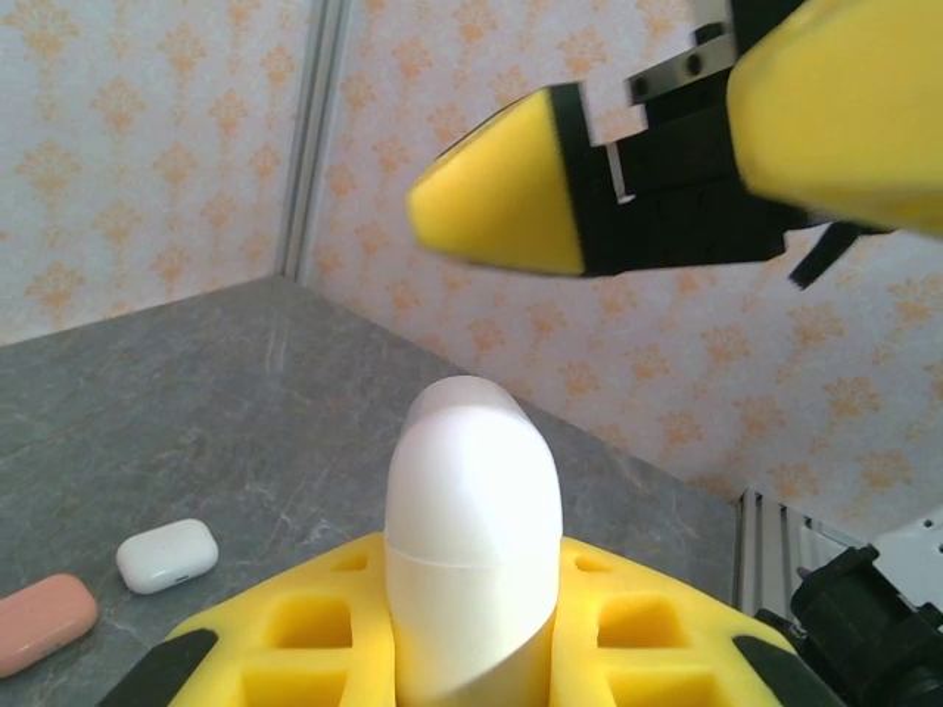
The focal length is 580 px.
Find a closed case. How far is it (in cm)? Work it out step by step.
Location: (472, 486)
Edges: (385, 538), (558, 543)
Apparent size = √((558 - 385)² + (543 - 538)²) = 173 px
Real size ≈ 2.0 cm
Distance from the camera = focal length · real size / apparent size = 580 · 2.0 / 173 = 6.7 cm
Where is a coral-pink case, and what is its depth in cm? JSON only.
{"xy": [44, 622], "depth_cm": 33.0}
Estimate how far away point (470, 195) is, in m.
0.16
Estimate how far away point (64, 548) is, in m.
0.39
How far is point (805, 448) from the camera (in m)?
0.67
